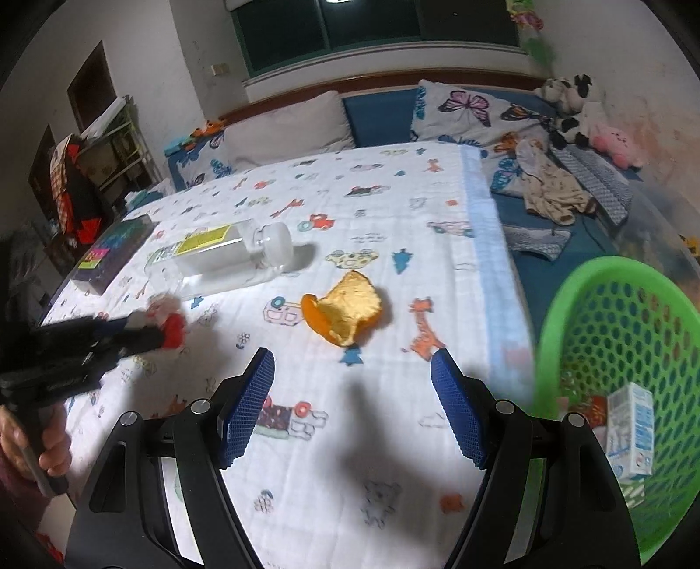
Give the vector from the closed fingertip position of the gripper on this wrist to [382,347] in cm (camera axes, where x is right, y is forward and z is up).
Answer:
(1.9, 4.7, -0.7)

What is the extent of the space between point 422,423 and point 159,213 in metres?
0.71

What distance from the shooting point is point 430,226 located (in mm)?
259

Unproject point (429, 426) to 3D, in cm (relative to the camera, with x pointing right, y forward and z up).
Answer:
(4.4, 13.2, -8.1)

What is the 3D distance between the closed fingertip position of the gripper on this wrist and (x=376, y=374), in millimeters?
43

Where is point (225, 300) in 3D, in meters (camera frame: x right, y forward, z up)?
(-0.125, 0.244, -0.019)

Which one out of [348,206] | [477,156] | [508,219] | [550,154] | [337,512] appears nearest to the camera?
[337,512]

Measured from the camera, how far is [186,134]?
4.304 feet

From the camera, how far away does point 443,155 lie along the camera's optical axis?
0.39 meters

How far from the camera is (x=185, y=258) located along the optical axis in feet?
0.74

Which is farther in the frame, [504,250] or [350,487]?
[504,250]

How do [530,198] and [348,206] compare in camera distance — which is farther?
[530,198]

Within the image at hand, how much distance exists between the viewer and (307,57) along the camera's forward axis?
1455 millimetres

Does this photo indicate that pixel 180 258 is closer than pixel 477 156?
Yes

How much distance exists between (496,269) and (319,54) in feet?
6.83

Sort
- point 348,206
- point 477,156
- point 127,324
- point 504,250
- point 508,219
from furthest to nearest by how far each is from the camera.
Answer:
point 508,219, point 477,156, point 348,206, point 504,250, point 127,324

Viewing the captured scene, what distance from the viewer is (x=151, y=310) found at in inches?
6.65

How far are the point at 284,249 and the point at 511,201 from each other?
84.4 centimetres

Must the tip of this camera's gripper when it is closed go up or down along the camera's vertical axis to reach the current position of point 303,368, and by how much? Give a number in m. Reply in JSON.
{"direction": "down", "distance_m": 0.023}

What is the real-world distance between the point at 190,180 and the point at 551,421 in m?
1.68

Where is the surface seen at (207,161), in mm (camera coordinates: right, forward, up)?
(-769, 1181, 638)

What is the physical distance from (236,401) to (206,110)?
6.020 ft

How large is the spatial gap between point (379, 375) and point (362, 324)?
0.04 metres

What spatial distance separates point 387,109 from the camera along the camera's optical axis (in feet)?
3.23

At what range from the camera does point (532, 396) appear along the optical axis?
0.12m

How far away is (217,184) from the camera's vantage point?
541mm

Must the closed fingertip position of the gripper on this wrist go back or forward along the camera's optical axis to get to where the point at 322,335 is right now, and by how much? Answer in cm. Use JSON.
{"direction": "forward", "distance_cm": 4.3}
